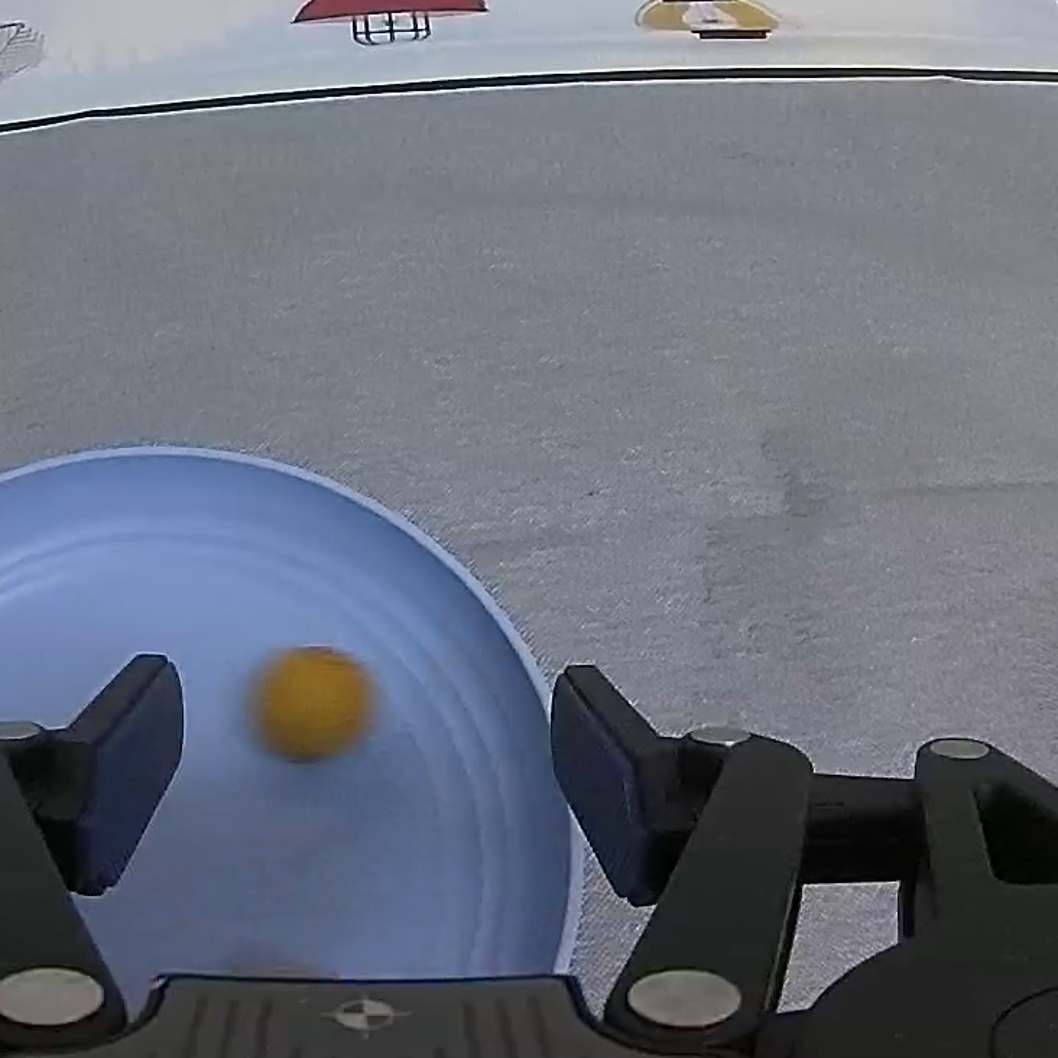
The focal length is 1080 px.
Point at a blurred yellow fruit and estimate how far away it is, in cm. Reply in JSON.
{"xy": [315, 701], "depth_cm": 23.8}
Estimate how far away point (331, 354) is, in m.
0.323
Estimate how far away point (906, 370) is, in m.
0.305
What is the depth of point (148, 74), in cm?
42.5
